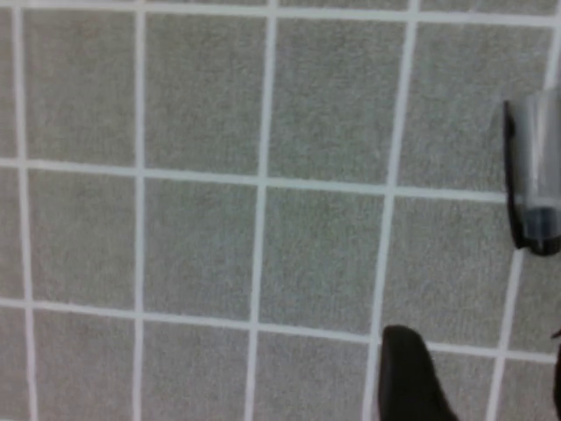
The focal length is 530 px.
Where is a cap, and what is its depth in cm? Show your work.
Location: (534, 174)
Edges: (532, 93), (532, 252)
Span in pixels = 252 - 93 = 159 px
True span ~ 4.5 cm
Depth = focal length * true span / span in pixels = 530 * 4.5 / 159 = 15.0 cm
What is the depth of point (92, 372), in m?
0.185
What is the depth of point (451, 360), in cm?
16.9
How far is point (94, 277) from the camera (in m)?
0.177
